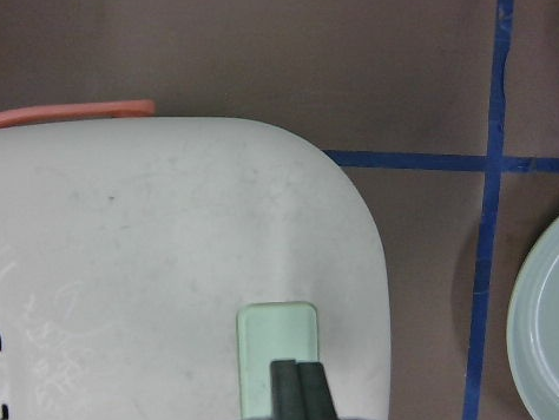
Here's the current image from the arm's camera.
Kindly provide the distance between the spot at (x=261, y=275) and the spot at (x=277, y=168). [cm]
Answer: 3.5 cm
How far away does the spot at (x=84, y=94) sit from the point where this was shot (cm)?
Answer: 34.7 cm
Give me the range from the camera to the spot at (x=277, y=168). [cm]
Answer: 17.5 cm
